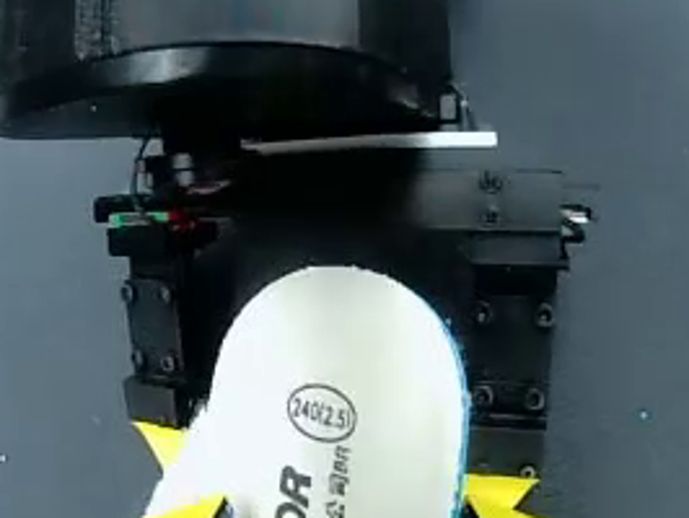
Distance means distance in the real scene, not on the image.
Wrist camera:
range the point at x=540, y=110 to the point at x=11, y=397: 24.1 cm
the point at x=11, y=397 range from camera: 19.6 cm
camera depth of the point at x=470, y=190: 10.6 cm
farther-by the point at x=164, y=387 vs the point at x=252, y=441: 3.4 cm
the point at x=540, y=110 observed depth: 18.9 cm
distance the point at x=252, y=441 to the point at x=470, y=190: 7.1 cm
